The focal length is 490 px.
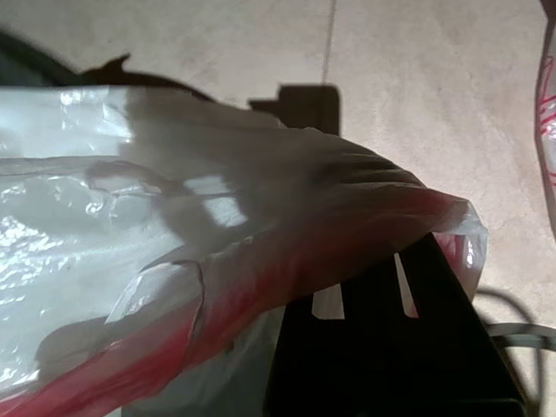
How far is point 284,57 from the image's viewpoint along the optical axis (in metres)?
0.380

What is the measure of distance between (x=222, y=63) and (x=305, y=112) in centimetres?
7.6

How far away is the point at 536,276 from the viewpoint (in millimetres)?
374

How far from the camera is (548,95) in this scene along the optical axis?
354 mm

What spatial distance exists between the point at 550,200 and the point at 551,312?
0.089m

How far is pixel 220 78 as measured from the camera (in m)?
0.385

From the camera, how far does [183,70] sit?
0.387 meters

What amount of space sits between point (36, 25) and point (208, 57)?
13.9 centimetres

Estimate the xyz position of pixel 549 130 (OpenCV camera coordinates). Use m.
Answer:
(0.207, -0.059, 0.353)

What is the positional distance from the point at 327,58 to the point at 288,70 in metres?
0.032

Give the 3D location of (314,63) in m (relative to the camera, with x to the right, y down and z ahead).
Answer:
(0.029, -0.114, 0.378)

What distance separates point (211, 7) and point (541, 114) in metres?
0.270

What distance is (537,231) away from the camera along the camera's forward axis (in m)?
0.372

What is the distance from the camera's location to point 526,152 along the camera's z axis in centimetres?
37.1

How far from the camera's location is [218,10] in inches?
15.01

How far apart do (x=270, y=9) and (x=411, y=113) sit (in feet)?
0.450

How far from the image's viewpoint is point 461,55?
0.370 m

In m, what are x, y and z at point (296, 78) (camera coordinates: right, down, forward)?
(0.015, -0.102, 0.380)
